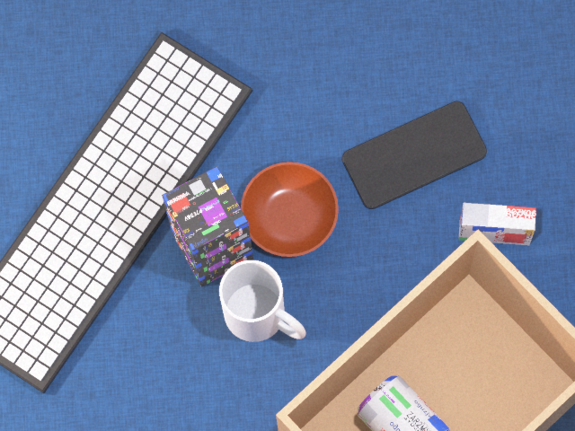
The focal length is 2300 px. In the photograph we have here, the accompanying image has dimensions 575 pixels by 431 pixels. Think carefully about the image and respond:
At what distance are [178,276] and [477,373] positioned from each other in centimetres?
36.4

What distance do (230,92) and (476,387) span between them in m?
0.452

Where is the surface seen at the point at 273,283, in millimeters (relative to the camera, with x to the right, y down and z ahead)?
(-16, 77, 2616)

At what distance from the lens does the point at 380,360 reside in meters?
2.647

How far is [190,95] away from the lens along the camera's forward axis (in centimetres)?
271.5

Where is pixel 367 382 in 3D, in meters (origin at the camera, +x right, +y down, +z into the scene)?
(0.092, 0.192, 2.641)

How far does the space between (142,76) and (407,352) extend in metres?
0.452

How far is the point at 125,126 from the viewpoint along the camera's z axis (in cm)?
271.1

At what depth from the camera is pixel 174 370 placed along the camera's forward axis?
8.700 feet

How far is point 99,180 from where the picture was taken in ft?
8.832

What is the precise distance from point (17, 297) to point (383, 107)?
0.484 metres

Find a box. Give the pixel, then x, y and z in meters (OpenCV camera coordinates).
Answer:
(498, 223), at (0.239, 0.009, 2.610)

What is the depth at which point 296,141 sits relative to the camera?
2.717 meters

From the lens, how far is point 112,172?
269.4cm

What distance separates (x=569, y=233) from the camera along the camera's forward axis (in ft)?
8.803

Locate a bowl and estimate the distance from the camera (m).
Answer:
[289, 208], 2.693 m
